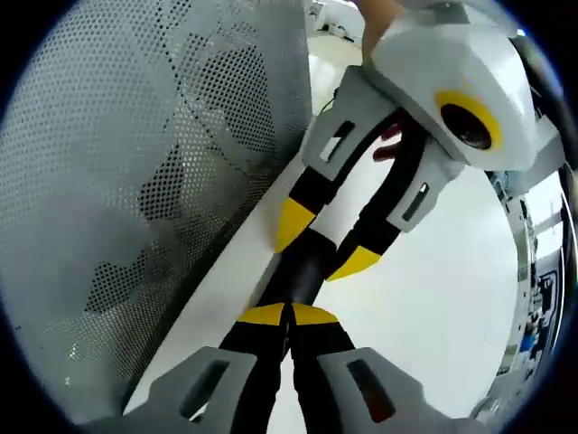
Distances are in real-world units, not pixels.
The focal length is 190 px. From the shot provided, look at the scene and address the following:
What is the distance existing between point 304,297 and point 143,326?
0.15m

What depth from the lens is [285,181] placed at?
0.17 meters

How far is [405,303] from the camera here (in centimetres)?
16.3

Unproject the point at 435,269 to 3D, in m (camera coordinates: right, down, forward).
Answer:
(0.197, 0.069, 0.189)

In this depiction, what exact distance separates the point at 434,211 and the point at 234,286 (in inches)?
11.11

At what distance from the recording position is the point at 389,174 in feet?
0.37

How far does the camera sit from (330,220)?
0.566 ft

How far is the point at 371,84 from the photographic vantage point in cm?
7.2

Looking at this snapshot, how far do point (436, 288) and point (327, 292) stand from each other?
168 millimetres

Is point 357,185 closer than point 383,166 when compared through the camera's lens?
Yes

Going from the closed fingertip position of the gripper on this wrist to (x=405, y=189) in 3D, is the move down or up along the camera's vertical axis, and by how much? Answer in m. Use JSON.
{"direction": "up", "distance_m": 0.072}

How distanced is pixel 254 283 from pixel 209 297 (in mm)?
37

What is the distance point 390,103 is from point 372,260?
3.95 inches

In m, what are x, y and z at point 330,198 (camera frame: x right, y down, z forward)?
(0.026, -0.011, 0.111)

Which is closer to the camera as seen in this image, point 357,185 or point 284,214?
point 284,214

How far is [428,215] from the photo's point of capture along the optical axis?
0.703 ft

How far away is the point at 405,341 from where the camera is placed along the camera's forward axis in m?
0.15

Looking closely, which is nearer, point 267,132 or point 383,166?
point 267,132

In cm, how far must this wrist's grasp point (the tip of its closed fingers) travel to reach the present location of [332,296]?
3.7

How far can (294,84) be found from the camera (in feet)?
0.52

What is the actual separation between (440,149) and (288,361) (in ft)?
0.60

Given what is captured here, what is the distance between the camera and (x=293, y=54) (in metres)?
0.13

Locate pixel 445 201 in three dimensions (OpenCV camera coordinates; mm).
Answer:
(270, -28, 241)

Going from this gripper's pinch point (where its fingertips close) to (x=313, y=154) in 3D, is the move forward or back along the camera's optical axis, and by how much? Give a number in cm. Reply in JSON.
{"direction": "back", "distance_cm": 2.8}

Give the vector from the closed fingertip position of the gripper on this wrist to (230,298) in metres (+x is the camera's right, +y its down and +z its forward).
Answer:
(-0.054, 0.006, 0.003)

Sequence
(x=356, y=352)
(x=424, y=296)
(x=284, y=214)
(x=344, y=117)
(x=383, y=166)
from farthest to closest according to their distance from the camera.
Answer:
1. (x=383, y=166)
2. (x=424, y=296)
3. (x=284, y=214)
4. (x=344, y=117)
5. (x=356, y=352)

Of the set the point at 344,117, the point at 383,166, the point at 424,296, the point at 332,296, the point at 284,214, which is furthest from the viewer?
the point at 383,166
